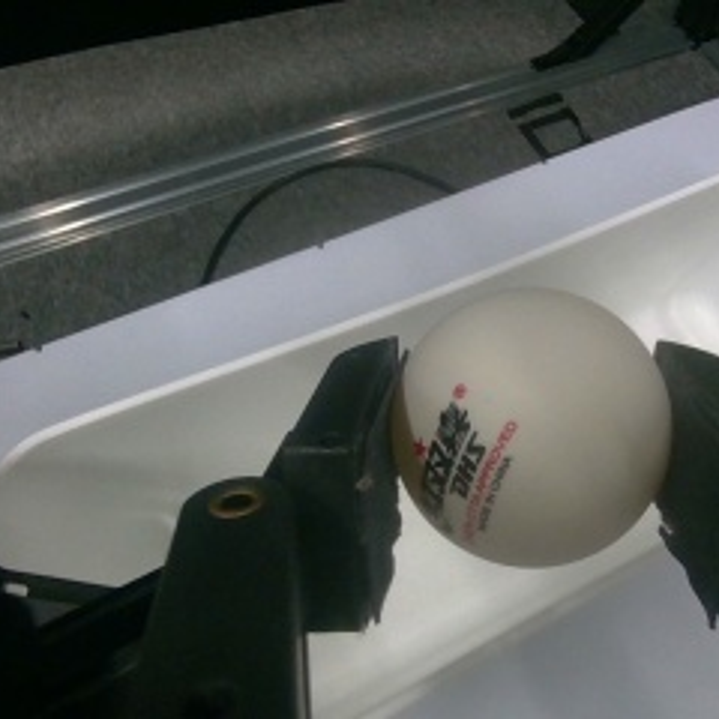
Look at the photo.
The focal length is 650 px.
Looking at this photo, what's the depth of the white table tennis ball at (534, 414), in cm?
~8.1 cm.
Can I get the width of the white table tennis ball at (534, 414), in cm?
~3.8 cm.
